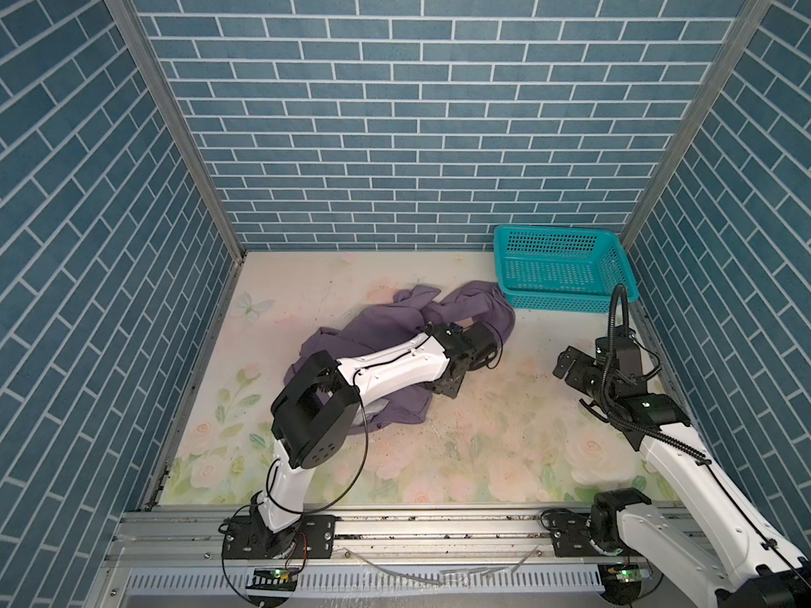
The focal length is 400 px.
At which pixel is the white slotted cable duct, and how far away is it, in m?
(139, 581), 0.713 m
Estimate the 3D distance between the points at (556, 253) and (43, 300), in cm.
115.4
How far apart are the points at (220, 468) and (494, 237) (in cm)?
87.6
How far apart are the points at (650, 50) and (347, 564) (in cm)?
117.6
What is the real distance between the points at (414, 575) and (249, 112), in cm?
102.3
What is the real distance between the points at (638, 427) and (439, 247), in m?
0.799
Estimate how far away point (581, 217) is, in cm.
117.6
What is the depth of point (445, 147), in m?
0.996
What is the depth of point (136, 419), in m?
0.815
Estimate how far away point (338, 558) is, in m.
0.736
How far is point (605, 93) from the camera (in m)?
0.901
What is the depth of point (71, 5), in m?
0.666
